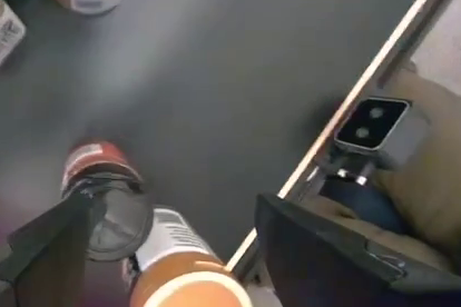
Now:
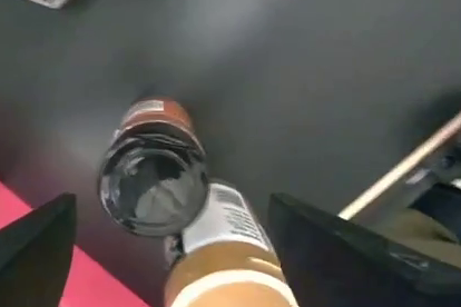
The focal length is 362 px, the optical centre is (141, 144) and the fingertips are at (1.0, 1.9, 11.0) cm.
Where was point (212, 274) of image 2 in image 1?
[168, 282]
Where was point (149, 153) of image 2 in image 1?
[97, 190]
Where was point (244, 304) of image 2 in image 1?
[198, 300]
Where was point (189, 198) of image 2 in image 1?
[137, 222]
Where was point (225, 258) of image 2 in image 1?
[176, 266]
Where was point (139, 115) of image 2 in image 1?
[82, 159]
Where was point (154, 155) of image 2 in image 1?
[101, 190]
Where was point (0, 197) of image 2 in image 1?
out of view
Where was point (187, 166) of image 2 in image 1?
[131, 195]
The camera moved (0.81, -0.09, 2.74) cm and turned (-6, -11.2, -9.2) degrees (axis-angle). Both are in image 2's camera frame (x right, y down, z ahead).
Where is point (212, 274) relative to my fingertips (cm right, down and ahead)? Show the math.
In image 1: (168, 282)
Lens distortion: small
Without the rotation = (168, 282) rotated by (6, 11.2, 9.2) degrees = (219, 251)
Parallax in y = 251 − 274 = -23 px
Pixels from centre = 251 − 144 = 107 px
Depth = (focal length × move down − pixels from centre × move ahead) ÷ parallax = (362 × (-0.09) − 107 × 2.74) ÷ (-23) = (-32.58 − 293.18) ÷ (-23) = -325.76 ÷ (-23) = 14.2 cm
Right of the camera = (x − centre x) × depth ÷ focal length = (212 − 141) × 14.2 ÷ 362 = 2.8 cm
Down from the camera = (y − centre y) × depth ÷ focal length = (274 − 144) × 14.2 ÷ 362 = 5.1 cm
From the fingertips = (right, down, depth) − fingertips = (2.8, 5.1, 14.2) − (1.0, 1.9, 11.0) = (1.8, 3.2, 3.2) cm
Between the fingers? no
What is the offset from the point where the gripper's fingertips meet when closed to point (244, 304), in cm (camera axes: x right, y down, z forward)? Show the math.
In image 1: (198, 300)
Lens distortion: small
Without the rotation = (198, 300) rotated by (6, 11.2, 9.2) degrees = (246, 275)
Parallax in y = 275 − 304 = -29 px
Pixels from centre = 275 − 144 = 131 px
Depth = (focal length × move down − pixels from centre × move ahead) ÷ parallax = (362 × (-0.09) − 131 × 2.74) ÷ (-29) = (-32.58 − 358.94) ÷ (-29) = -391.52 ÷ (-29) = 13.5 cm
Right of the camera = (x − centre x) × depth ÷ focal length = (244 − 141) × 13.5 ÷ 362 = 3.8 cm
Down from the camera = (y − centre y) × depth ÷ focal length = (304 − 144) × 13.5 ÷ 362 = 6.0 cm
From the fingertips = (right, down, depth) − fingertips = (3.8, 6.0, 13.5) − (1.0, 1.9, 11.0) = (2.8, 4.1, 2.5) cm
Between the fingers? no
